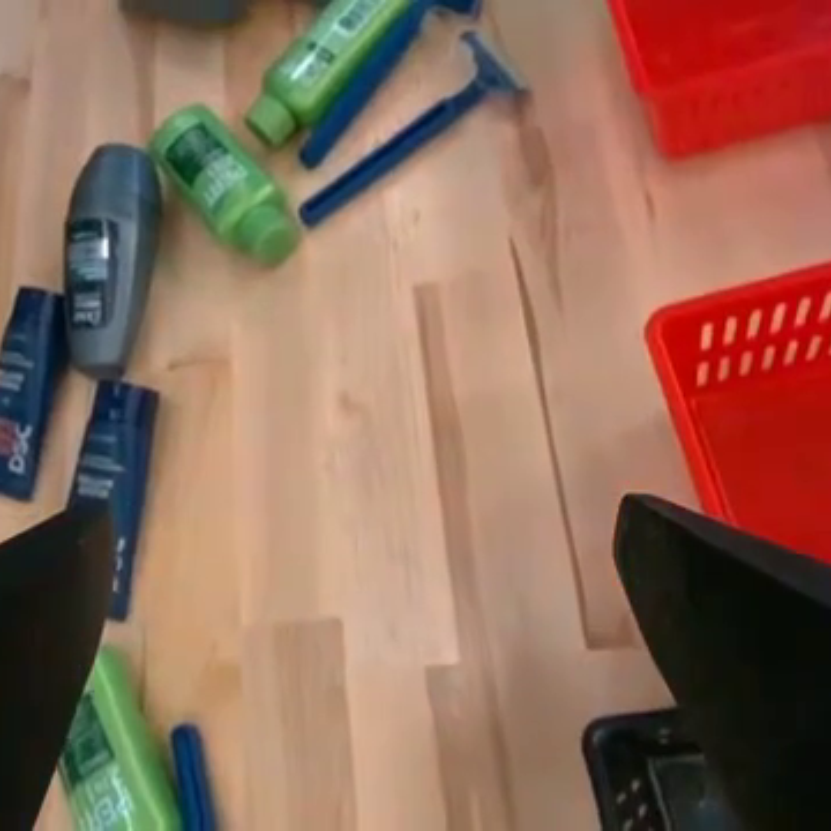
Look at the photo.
Is a left pan the correct fix for the green tube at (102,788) being off-centre?
yes

Which answer, left or right, is the true side of the gripper where the green tube sits in the camera view?
left

Which of the green tube or the green bottle at (215,174) has the larger y coordinate if y increases upward in the image?
the green bottle

